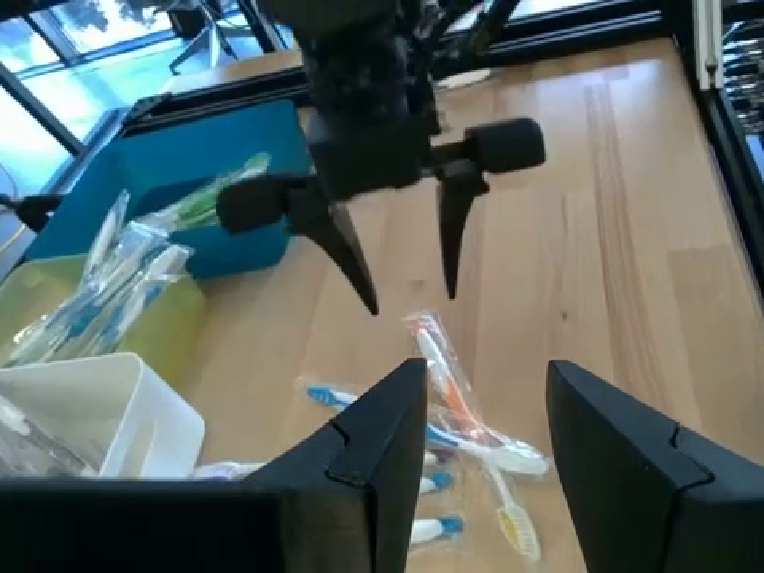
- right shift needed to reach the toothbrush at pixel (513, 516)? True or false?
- True.
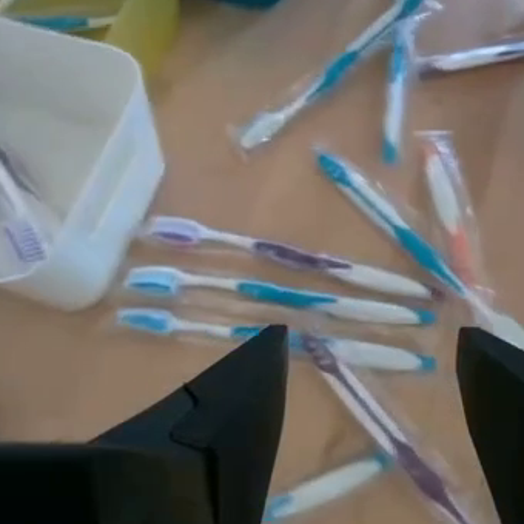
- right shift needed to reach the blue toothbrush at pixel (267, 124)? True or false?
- False.
